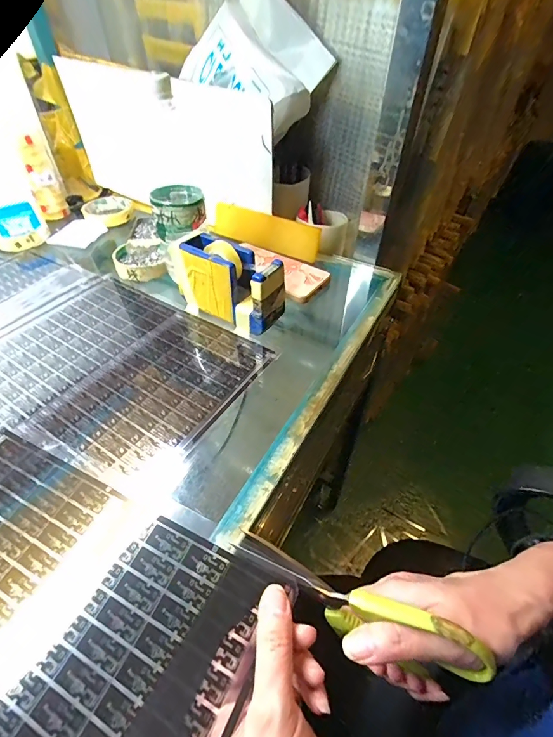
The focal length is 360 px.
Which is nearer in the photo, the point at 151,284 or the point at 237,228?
the point at 151,284

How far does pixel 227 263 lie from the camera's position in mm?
392

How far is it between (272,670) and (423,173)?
619mm

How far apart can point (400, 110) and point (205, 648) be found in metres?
0.586

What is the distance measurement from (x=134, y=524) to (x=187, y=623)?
7.7cm

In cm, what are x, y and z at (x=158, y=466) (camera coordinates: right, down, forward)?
(-9.9, 8.2, 30.5)

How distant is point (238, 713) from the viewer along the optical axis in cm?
20.0

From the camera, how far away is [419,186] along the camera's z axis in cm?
57.5

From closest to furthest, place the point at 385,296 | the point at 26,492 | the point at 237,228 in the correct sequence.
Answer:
1. the point at 26,492
2. the point at 385,296
3. the point at 237,228

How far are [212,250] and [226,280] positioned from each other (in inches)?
1.55

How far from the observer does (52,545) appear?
10.32 inches

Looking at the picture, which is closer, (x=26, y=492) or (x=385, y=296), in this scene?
(x=26, y=492)

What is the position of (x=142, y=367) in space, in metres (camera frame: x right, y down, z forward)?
(-0.145, -0.001, 0.391)

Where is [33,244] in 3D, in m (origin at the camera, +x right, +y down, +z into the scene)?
(-0.391, -0.200, 0.584)

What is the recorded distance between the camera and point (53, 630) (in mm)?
228

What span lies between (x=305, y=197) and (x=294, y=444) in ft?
1.508

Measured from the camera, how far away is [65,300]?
1.570ft

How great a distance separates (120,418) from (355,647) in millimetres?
262

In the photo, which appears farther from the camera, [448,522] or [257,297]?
[448,522]

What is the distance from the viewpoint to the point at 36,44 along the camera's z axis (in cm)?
60.0

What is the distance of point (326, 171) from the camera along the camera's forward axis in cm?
60.6

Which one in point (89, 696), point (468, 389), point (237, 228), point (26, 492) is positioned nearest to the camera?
point (89, 696)

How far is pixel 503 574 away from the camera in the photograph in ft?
0.808
